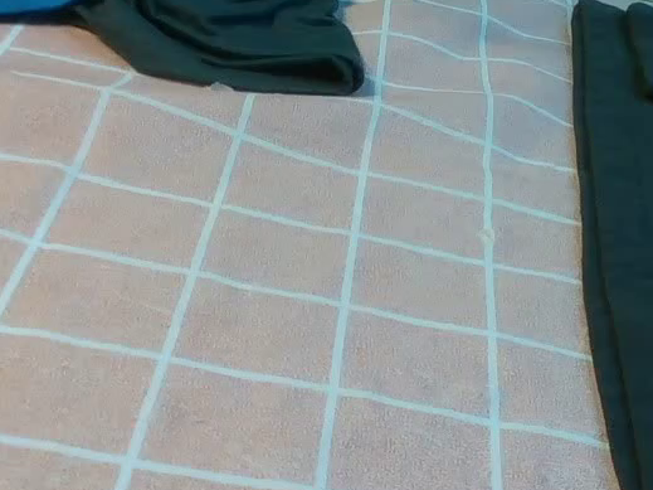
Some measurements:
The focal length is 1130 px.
[request] what is distance of the spot at (641,295) to the camera
Roughly is fine.
[reply] 39 centimeters.
[request] Could you tell me how far apart the spot at (597,241) and the spot at (641,295) really are? Roughly is fine.
[reply] 3 centimeters.
[request] What distance is the spot at (451,61) from the camera at? Roughly is fine.
[reply] 53 centimeters.
[request] I'd like to know the distance between the spot at (468,290) and the spot at (581,182). Roughly is fine.
[reply] 10 centimeters.
[request] Between the spot at (468,290) and the spot at (581,182), which is nearer the lens?
[reply] The spot at (468,290).
[request] Give me the range from the camera to the spot at (495,164). Roughly is fine.
[reply] 45 centimeters.
[request] At what distance from the camera does the spot at (597,241) appear? Roughly is fine.
[reply] 42 centimeters.
[request] Checking: how far is the spot at (112,151) from my camera right now? Roughly is fine.
[reply] 42 centimeters.
